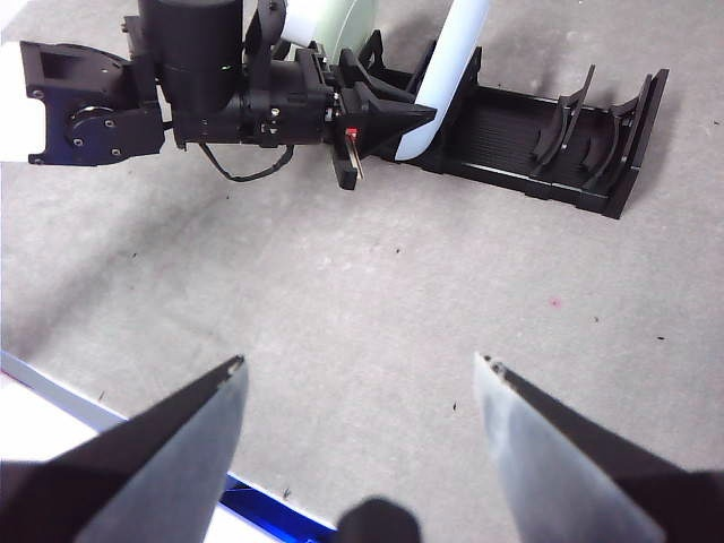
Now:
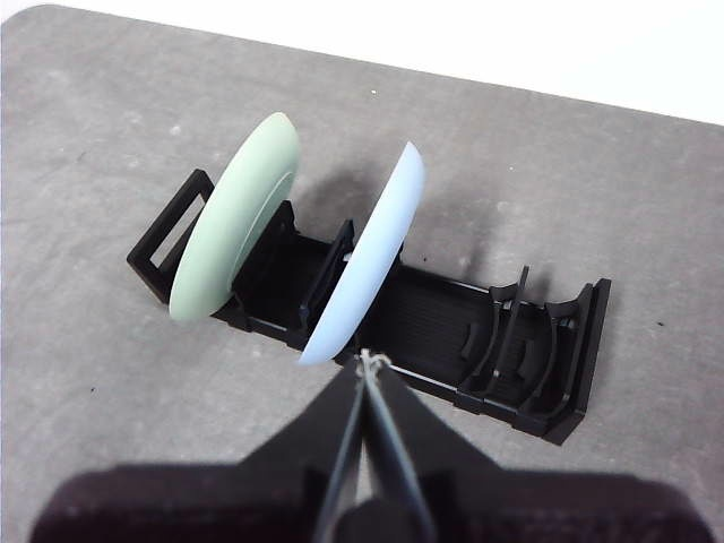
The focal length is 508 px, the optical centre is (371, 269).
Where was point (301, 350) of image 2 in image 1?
[393, 161]
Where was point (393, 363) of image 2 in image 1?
[472, 163]
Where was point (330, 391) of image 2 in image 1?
on the gripper
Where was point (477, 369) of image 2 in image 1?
[547, 158]
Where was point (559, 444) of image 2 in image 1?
[617, 217]
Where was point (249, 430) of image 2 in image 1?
[354, 220]
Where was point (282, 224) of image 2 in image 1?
[372, 55]
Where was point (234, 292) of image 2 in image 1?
hidden
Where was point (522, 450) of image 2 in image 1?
[584, 224]
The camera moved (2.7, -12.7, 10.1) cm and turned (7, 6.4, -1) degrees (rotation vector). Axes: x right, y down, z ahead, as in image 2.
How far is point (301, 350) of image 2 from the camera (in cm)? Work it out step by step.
Match in image 1: (393, 161)
Lens distortion: small
With the camera's turn undone = (393, 161) rotated by (-7, -6.4, 1) degrees = (338, 224)
Disparity in y = 224 − 350 = -126 px
Pixels from centre = 224 − 269 = -45 px
Depth = (focal length × move down − pixels from centre × move ahead) / disparity = (508 × (-12.7) − (-45) × 10.1) / (-126) = (-6451.6 − (-454.5)) / (-126) = -5997.1 / (-126) = 47.6 cm
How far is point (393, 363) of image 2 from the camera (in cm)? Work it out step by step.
Match in image 1: (472, 163)
Lens distortion: small
With the camera's turn undone = (472, 163) rotated by (-7, -6.4, 1) degrees = (414, 229)
Disparity in y = 229 − 363 = -134 px
Pixels from centre = 229 − 269 = -40 px
Depth = (focal length × move down − pixels from centre × move ahead) / disparity = (508 × (-12.7) − (-40) × 10.1) / (-134) = (-6451.6 − (-404)) / (-134) = -6047.6 / (-134) = 45.1 cm
